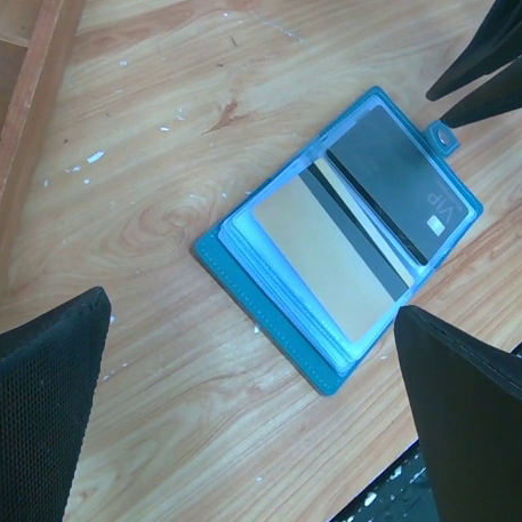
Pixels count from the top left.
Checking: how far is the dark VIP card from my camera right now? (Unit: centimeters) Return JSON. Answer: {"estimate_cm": 28.2}
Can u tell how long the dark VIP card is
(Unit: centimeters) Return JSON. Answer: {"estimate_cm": 8.5}
